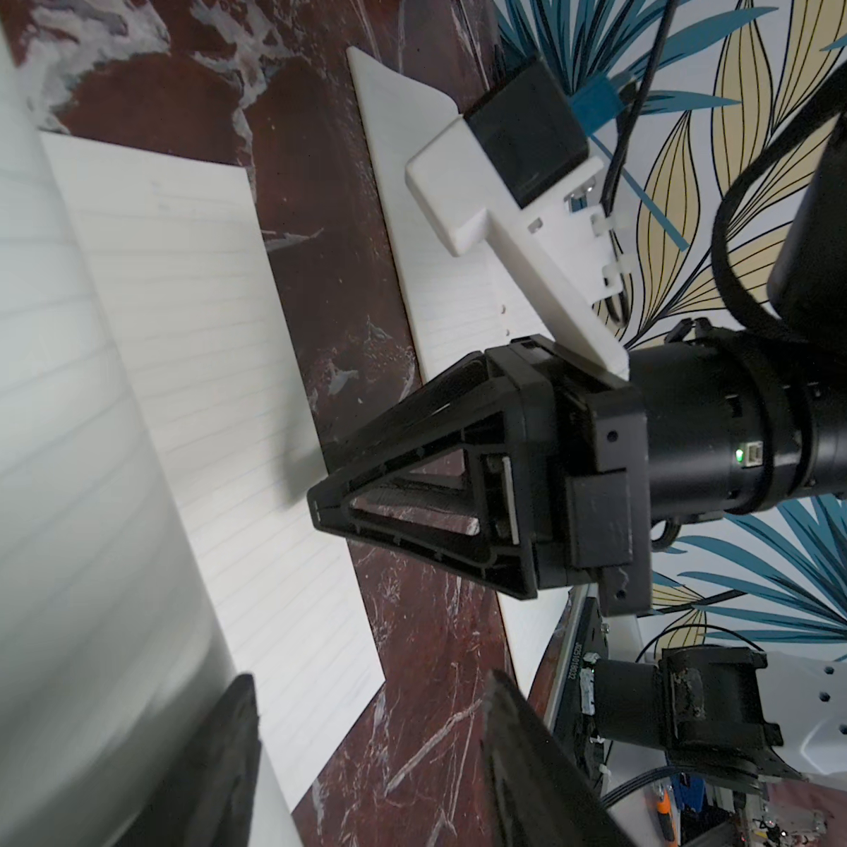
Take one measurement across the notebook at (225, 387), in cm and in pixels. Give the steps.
Actual size: about 21.4 cm
Edges: (141, 151), (348, 729)
Size in pixels = sqrt((348 - 141)^2 + (729 - 151)^2) = 614 px
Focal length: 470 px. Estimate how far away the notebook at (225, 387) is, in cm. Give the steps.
Depth = focal length * actual size / size in pixels = 470 * 21.4 / 614 = 16.4 cm
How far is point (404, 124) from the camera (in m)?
0.299
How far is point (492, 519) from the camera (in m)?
0.156
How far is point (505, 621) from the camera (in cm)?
33.5
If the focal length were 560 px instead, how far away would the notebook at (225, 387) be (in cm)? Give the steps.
Depth = focal length * actual size / size in pixels = 560 * 21.4 / 614 = 19.5 cm
